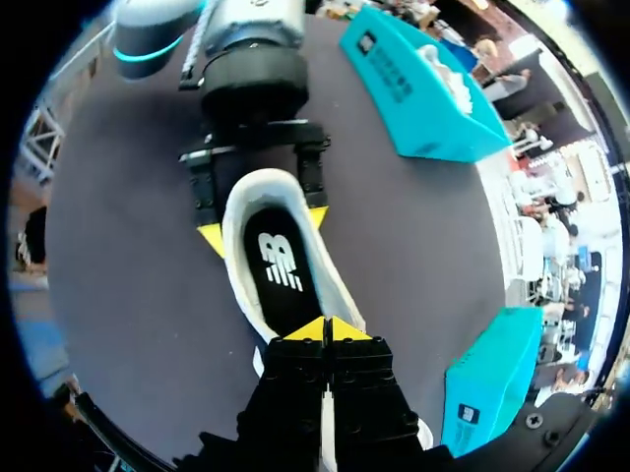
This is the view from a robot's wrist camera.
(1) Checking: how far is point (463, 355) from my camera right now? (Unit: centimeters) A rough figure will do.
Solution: ~32 cm
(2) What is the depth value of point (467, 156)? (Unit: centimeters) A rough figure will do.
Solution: ~37 cm
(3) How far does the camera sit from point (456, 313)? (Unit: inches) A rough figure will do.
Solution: ~13 in
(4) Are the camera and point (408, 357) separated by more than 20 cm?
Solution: Yes
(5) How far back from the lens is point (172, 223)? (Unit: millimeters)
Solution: ~181 mm
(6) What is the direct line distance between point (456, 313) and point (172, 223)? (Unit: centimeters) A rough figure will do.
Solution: ~46 cm
